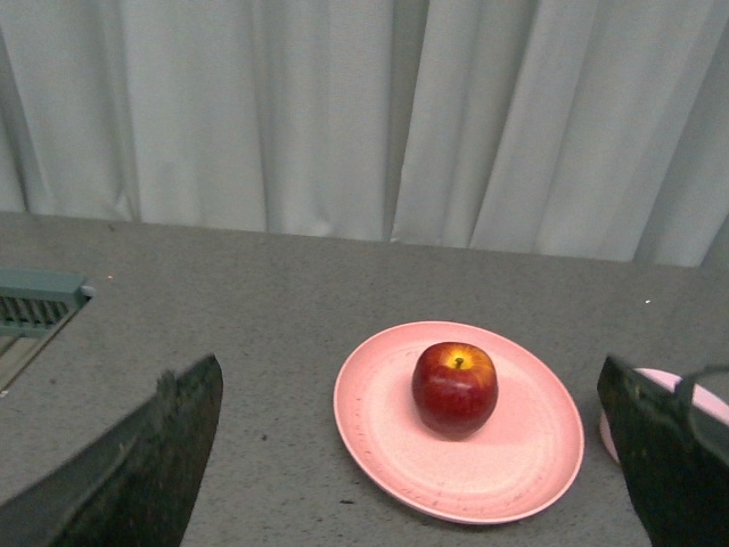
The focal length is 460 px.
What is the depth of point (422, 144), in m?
0.63
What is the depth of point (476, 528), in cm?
35.2
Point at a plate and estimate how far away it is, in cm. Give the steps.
Position in the image: (387, 439)
Edges: (341, 368), (575, 477)
Span in the image = sqrt((575 - 341)^2 + (477 - 368)^2) = 258 px
Real span ≈ 22.4 cm
Depth = focal length * real span / span in the image = 460 * 22.4 / 258 = 39.9 cm
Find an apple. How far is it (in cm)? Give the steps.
Position in the image: (455, 389)
Edges: (454, 342), (454, 438)
Span in the image = 438 - 342 = 96 px
Real span ≈ 8.3 cm
Depth = focal length * real span / span in the image = 460 * 8.3 / 96 = 39.8 cm
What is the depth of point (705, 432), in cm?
7.2
